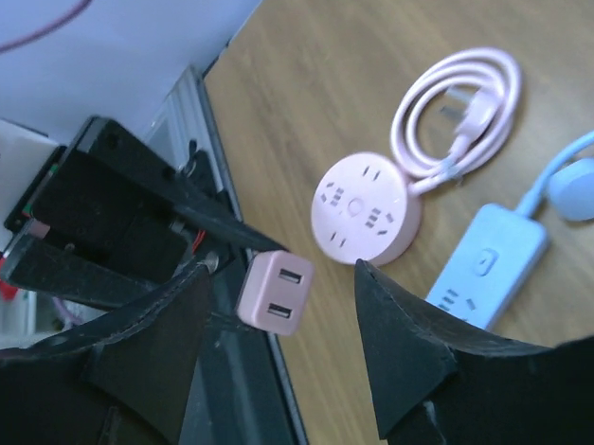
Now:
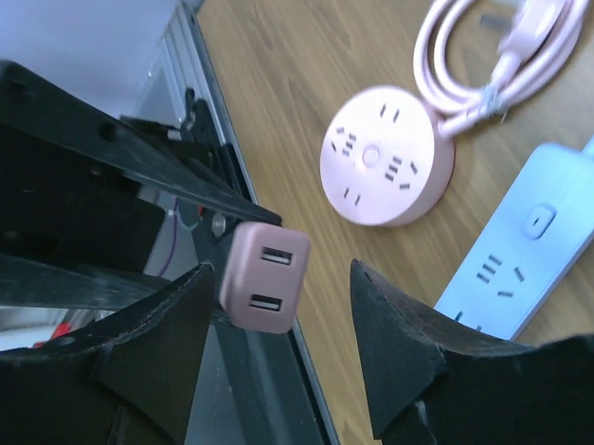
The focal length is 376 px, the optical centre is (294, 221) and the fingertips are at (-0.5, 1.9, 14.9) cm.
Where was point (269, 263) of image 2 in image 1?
[284, 281]
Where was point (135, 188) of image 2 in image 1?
[169, 221]
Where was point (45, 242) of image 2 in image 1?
[99, 256]
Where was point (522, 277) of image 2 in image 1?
[474, 307]
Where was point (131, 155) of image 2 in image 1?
[183, 193]
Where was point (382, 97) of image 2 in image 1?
[365, 161]
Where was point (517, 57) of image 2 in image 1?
[468, 139]
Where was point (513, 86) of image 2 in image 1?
[465, 160]
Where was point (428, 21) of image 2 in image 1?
[402, 106]
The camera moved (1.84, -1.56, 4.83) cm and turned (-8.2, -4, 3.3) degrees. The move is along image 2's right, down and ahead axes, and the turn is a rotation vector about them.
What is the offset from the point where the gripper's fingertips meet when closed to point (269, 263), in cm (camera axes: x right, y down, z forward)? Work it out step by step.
Match in image 1: (284, 281)
Lens distortion: small
With the camera's turn undone = (284, 281) rotated by (8.2, 4, -3.3) degrees = (312, 226)
Parallax in x = 312 - 269 = 43 px
Pixels from centre = 312 - 294 = 18 px
Depth = (focal length × move right - pixels from centre × move ahead) / parallax = (376 × 1.84 - 18 × 4.83) / 43 = (691.84 - 86.94) / 43 = 604.9 / 43 = 14.1 cm
Right of the camera = (x - centre x) × depth / focal length = (269 - 294) × 14.1 / 376 = -0.9 cm
Down from the camera = (y - centre y) × depth / focal length = (263 - 221) × 14.1 / 376 = 1.6 cm
Offset = (right, down, depth) - fingertips = (-0.9, 1.6, 14.1) - (-0.5, 1.9, 14.9) = (-0.4, -0.3, -0.8) cm
Is that point where the fingertips would close? yes
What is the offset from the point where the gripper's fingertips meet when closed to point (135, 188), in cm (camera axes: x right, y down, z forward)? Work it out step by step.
Match in image 1: (169, 221)
Lens distortion: small
With the camera's turn undone = (169, 221) rotated by (8.2, 4, -3.3) degrees = (195, 174)
Parallax in x = 195 - 135 = 60 px
Pixels from centre = 195 - 294 = -99 px
Depth = (focal length × move right - pixels from centre × move ahead) / parallax = (376 × 1.84 - (-99) × 4.83) / 60 = (691.84 - (-478.17)) / 60 = 1170.01 / 60 = 19.5 cm
Right of the camera = (x - centre x) × depth / focal length = (135 - 294) × 19.5 / 376 = -8.2 cm
Down from the camera = (y - centre y) × depth / focal length = (188 - 221) × 19.5 / 376 = -1.7 cm
Offset = (right, down, depth) - fingertips = (-8.2, -1.7, 19.5) - (-0.5, 1.9, 14.9) = (-7.7, -3.6, 4.6) cm
Is that point where the fingertips would close? no
